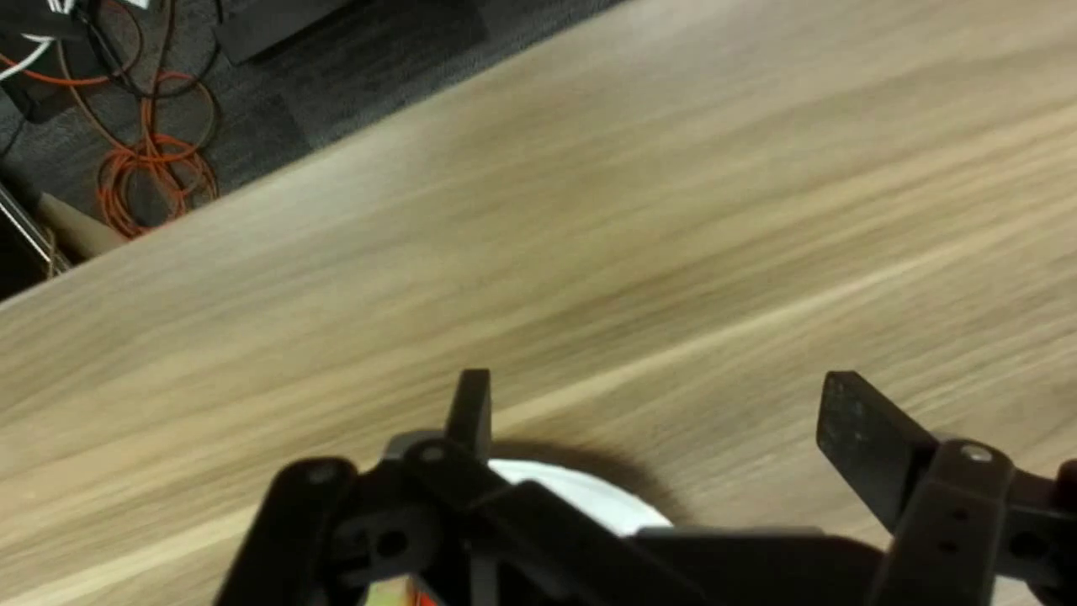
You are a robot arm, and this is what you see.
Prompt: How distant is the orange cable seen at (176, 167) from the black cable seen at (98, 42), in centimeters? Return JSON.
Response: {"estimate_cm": 25.6}

